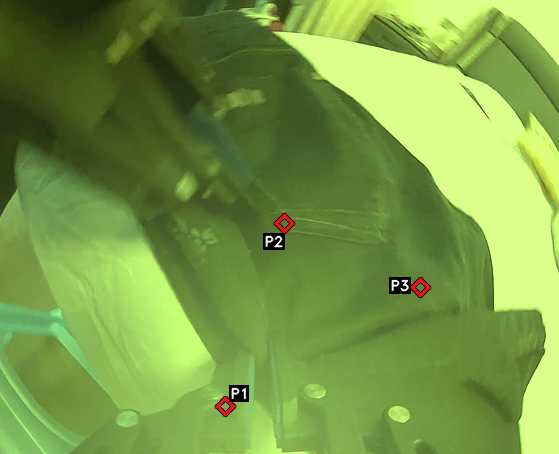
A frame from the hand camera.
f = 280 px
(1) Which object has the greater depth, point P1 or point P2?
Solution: Point P2.
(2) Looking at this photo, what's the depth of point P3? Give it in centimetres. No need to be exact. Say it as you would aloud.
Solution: Sixteen centimetres.
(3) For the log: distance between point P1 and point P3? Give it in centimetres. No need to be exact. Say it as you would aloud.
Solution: Fourteen centimetres.
